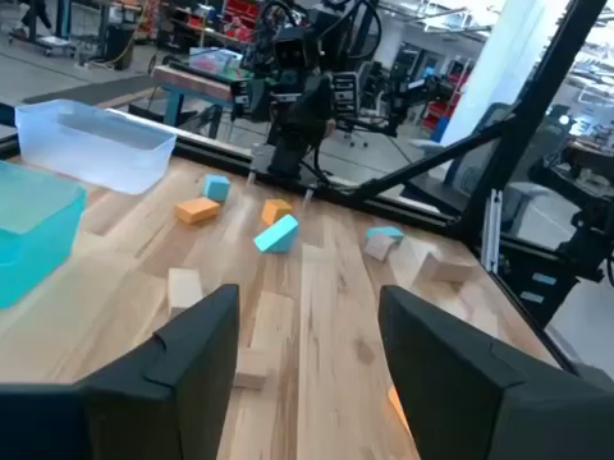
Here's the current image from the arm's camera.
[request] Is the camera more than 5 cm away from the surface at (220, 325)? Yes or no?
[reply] yes
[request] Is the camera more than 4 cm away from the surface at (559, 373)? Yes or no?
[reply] yes
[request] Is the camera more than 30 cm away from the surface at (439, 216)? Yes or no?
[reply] yes
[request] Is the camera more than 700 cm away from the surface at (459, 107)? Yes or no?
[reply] no
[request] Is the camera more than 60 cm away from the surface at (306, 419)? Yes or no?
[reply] no
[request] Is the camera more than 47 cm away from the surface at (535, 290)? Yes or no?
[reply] yes
